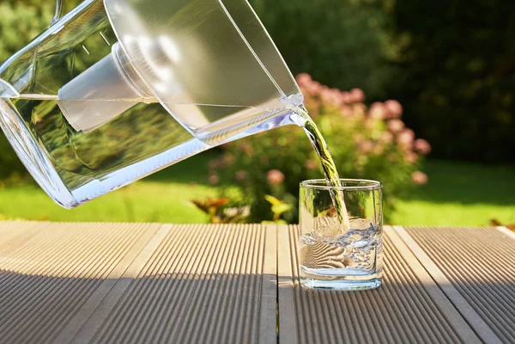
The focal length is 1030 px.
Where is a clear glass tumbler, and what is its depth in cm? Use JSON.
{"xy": [337, 240], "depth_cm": 89.9}
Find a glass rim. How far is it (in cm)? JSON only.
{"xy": [343, 187], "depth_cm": 89.5}
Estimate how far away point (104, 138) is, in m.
0.872
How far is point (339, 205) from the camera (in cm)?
89.8
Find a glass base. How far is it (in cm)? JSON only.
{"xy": [342, 283], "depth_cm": 90.6}
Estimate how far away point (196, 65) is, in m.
0.820
